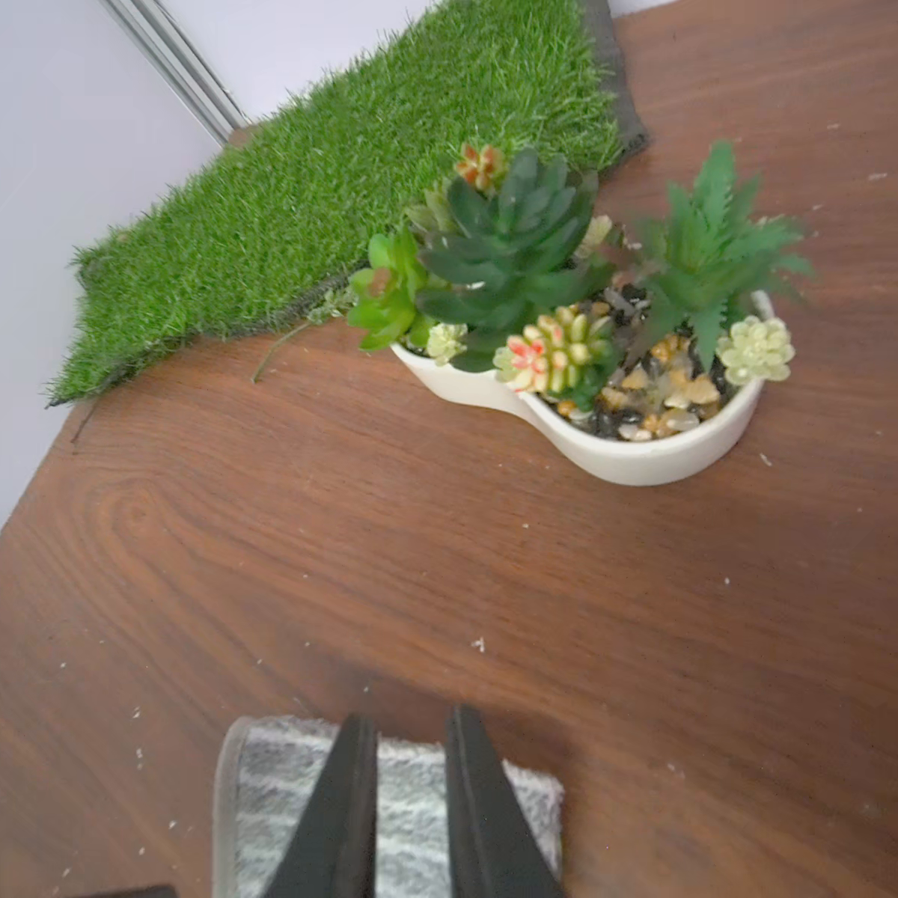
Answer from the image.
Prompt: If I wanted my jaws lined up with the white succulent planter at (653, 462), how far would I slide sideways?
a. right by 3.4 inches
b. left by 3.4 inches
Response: a. right by 3.4 inches

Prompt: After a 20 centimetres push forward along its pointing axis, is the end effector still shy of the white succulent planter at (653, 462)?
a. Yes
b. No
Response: b. No

